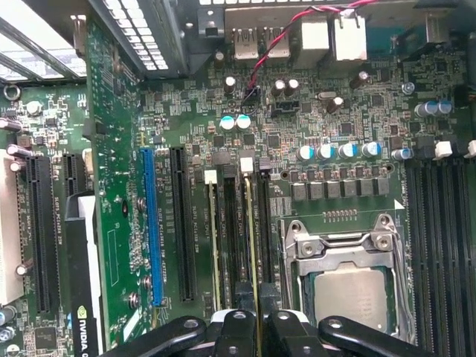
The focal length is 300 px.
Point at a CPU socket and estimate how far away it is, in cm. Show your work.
Pixel: (349, 298)
Opposite edges: (283, 286), (406, 277)
Apparent size = √((406 − 283)² + (286 − 277)²) = 123 px
Real size ≈ 7.8 cm
Depth = focal length × real size ÷ apparent size = 300 × 7.8 ÷ 123 = 19.0 cm
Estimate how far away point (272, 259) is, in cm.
17.8
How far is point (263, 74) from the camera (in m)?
0.18
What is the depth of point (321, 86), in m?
0.18
